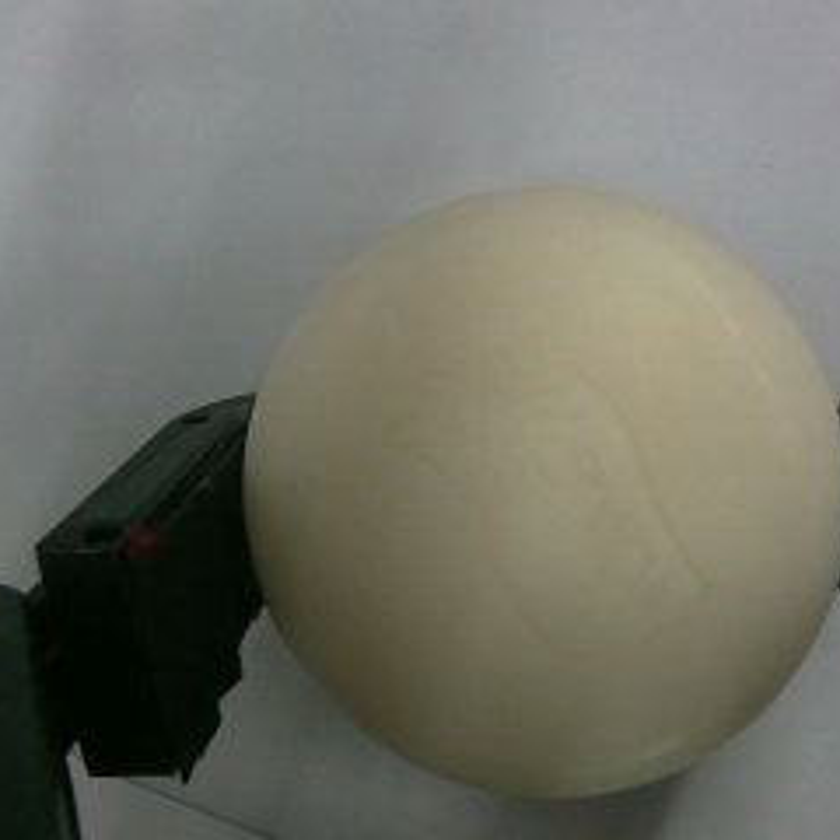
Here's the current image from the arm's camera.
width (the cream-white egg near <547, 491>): 6 cm.
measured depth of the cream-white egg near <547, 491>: 7 cm.
